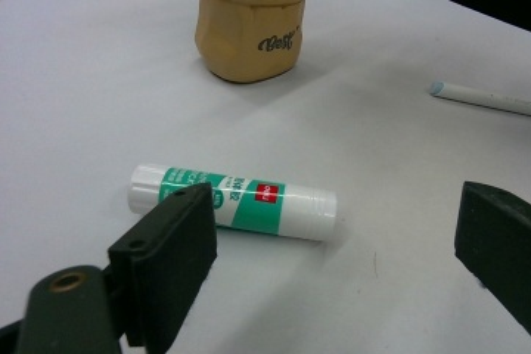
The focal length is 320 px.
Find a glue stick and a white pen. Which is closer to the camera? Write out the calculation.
Glue stick: pixel (273, 208), depth ≈ 14.9 cm
White pen: pixel (449, 92), depth ≈ 28.0 cm
Depths: 14.9 < 28.0
Closer to the camera: glue stick
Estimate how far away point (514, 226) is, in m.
0.07
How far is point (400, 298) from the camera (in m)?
0.15
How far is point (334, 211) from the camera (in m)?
0.15
